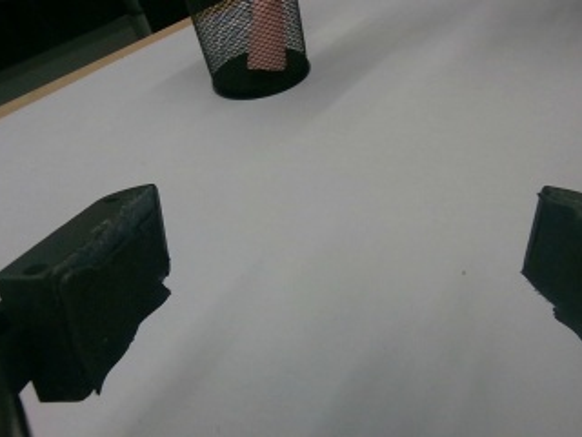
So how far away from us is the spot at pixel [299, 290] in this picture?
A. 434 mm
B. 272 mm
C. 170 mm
C
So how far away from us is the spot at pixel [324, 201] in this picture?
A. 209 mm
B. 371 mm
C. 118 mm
A
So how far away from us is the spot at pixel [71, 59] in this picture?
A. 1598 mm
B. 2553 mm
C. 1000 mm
A
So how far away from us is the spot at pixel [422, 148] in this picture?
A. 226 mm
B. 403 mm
A
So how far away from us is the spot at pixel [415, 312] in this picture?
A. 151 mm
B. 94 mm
A
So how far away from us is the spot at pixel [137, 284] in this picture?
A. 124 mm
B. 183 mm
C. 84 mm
C
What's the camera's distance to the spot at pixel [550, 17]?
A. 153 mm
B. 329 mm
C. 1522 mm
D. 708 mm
B
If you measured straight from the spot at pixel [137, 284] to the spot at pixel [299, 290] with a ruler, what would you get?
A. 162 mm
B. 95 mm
B
